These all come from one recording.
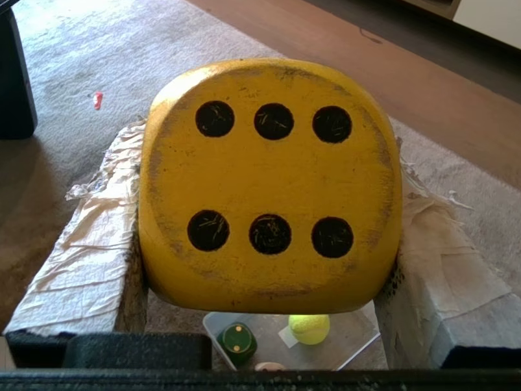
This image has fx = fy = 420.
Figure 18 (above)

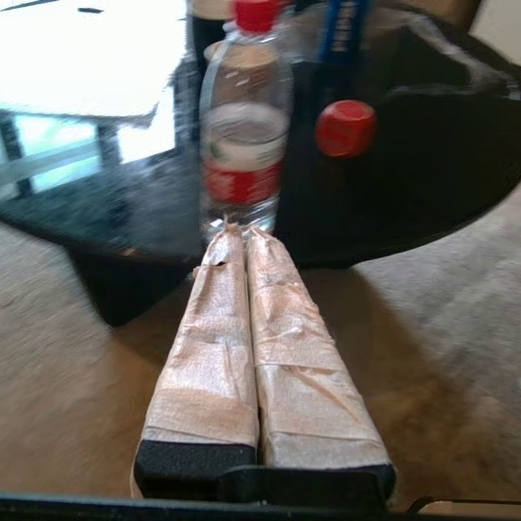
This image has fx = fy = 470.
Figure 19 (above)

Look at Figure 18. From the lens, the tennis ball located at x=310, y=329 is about 0.67 m away.
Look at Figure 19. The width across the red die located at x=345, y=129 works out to 0.07 m.
